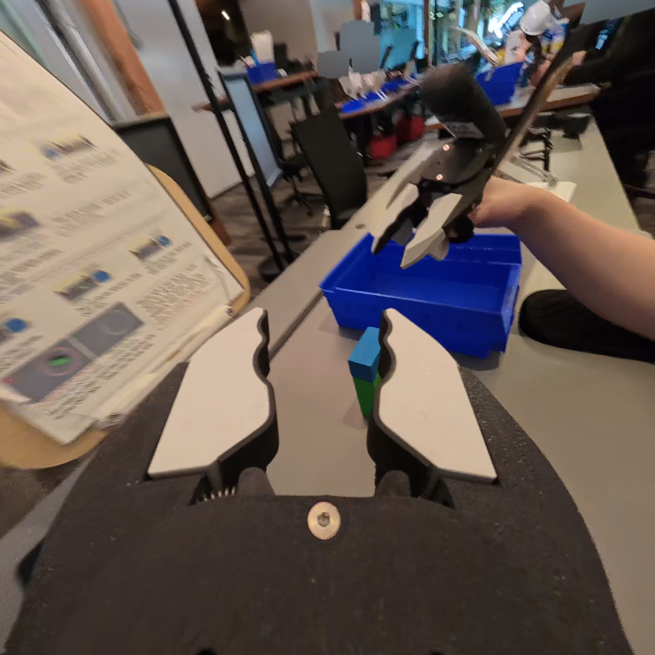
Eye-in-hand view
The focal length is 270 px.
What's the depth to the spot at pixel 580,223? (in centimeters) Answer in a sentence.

From the viewpoint of this photo, the spot at pixel 580,223 is 32 centimeters away.

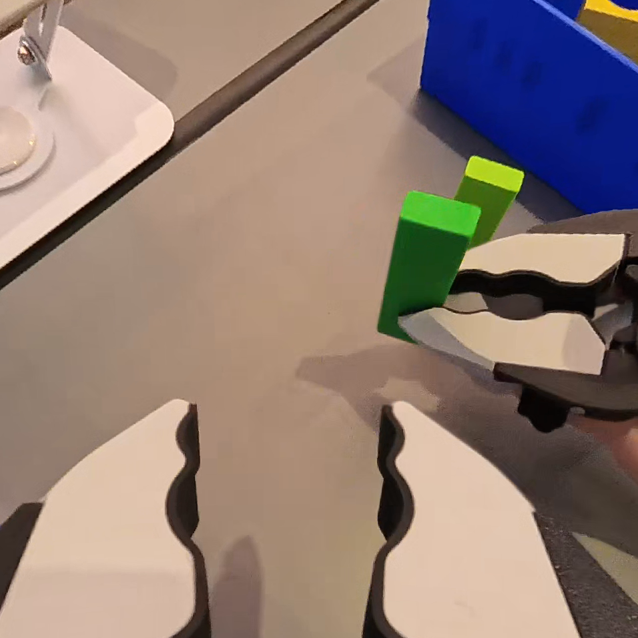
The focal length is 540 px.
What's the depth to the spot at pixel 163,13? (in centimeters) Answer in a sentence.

From the viewpoint of this photo, the spot at pixel 163,13 is 51 centimeters away.

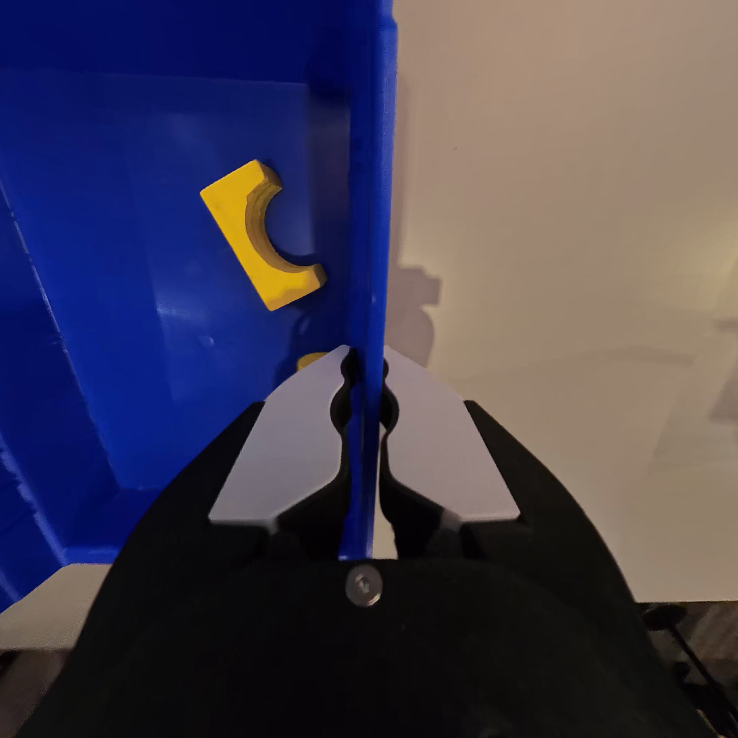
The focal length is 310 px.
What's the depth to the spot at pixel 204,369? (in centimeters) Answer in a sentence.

From the viewpoint of this photo, the spot at pixel 204,369 is 21 centimeters away.

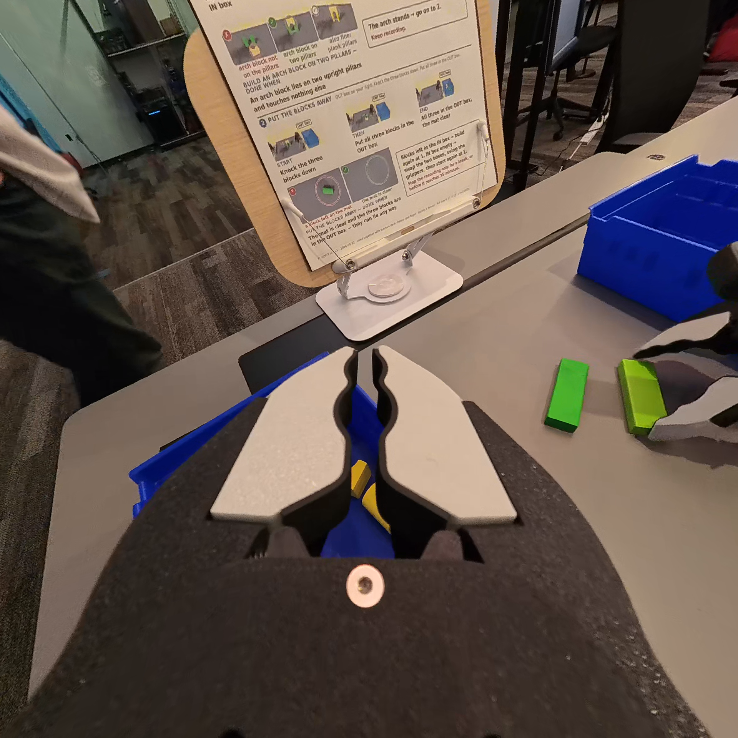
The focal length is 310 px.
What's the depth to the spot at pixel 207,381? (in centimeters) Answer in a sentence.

From the viewpoint of this photo, the spot at pixel 207,381 is 48 centimeters away.

